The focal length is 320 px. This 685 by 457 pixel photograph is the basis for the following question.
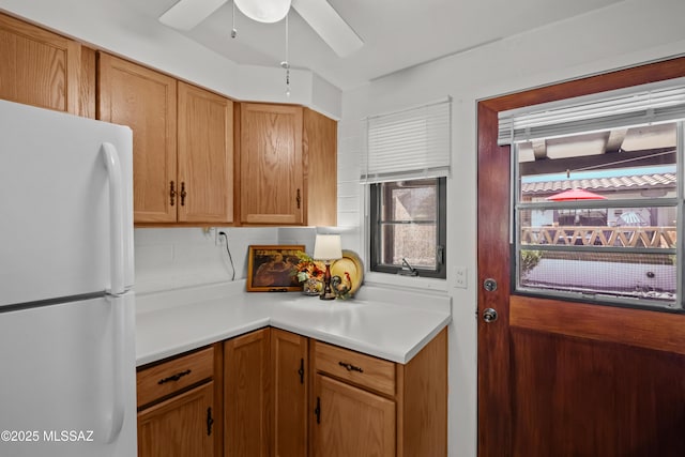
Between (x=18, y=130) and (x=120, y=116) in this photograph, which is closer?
(x=18, y=130)

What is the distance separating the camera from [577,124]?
1.45 m

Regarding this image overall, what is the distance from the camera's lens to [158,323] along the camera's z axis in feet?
5.36

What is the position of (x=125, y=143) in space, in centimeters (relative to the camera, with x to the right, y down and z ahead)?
(-66, -26, 98)

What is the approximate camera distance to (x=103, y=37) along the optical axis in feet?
4.43

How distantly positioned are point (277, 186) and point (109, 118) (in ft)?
2.91

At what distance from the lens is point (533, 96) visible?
1563mm

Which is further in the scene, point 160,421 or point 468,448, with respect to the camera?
point 468,448

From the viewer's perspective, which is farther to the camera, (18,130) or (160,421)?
(160,421)

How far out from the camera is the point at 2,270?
0.75m

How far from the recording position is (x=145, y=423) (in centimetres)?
124

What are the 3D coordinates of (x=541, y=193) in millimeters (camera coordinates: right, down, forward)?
(953, -169, 1555)

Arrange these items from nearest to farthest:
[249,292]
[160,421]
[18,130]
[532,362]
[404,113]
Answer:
[18,130] < [160,421] < [532,362] < [404,113] < [249,292]

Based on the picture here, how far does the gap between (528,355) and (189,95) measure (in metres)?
2.17

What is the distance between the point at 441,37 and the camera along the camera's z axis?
1.62 m

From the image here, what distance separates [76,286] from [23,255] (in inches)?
5.4

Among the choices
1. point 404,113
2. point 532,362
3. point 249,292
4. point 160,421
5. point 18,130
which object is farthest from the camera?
point 249,292

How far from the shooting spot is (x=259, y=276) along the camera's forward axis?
94.3 inches

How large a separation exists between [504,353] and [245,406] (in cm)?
132

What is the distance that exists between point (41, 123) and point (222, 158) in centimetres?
108

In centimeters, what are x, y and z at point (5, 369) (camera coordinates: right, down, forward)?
(-79, 33, 76)

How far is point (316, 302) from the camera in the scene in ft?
6.91

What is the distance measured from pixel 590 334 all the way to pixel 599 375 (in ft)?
0.57
